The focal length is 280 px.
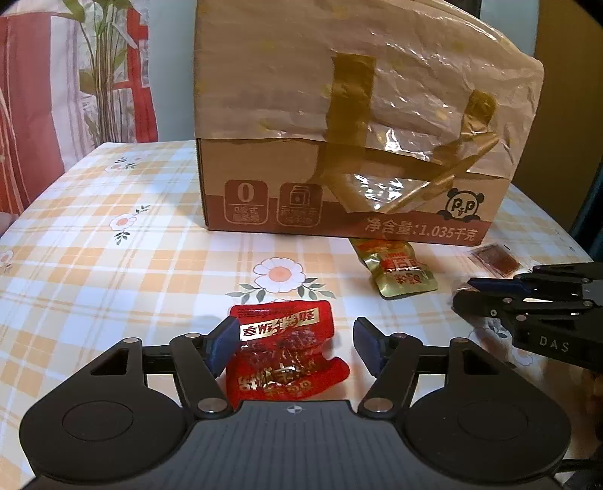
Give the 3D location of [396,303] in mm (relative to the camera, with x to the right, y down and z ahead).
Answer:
(78, 37, 202)

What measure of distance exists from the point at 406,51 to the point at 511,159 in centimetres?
14.8

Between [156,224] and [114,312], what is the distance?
0.356ft

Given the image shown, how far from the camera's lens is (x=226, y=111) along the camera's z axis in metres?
0.179

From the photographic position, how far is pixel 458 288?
0.204m

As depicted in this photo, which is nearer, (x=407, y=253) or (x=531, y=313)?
(x=531, y=313)

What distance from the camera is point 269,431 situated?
0.168ft

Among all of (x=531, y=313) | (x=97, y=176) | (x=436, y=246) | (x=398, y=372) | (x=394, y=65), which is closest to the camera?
(x=398, y=372)

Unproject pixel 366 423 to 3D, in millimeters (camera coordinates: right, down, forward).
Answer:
(16, 37, 53)

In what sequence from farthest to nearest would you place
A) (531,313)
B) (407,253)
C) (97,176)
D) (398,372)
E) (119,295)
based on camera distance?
(97,176), (407,253), (119,295), (531,313), (398,372)

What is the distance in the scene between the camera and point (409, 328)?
0.185m

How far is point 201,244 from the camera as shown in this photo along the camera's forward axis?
0.237 m

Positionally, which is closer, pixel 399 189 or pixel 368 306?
pixel 399 189

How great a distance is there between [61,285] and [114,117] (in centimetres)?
53.5

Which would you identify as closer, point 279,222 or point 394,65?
point 394,65

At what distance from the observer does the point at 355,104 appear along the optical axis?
0.175 m

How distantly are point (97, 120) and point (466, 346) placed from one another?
27.46 inches

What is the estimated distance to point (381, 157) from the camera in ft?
0.649

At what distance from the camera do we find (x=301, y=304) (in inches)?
6.85

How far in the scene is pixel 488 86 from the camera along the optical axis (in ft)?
0.505

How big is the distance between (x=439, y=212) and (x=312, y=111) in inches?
5.90

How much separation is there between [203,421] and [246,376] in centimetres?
8.1

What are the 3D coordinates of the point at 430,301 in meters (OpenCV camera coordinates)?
(0.110, 0.037, 0.205)
